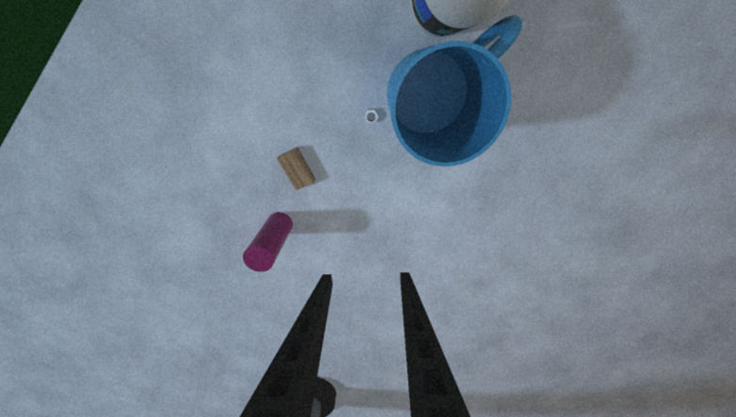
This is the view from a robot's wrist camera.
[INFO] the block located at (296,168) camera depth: 32.7 cm
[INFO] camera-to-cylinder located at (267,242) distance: 30.7 cm
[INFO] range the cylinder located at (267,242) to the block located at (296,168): 8.1 cm
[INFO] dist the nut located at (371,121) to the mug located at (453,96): 8.3 cm
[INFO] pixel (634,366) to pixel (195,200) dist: 67.1 cm
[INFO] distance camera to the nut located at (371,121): 30.9 cm
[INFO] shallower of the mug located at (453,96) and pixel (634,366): the mug located at (453,96)
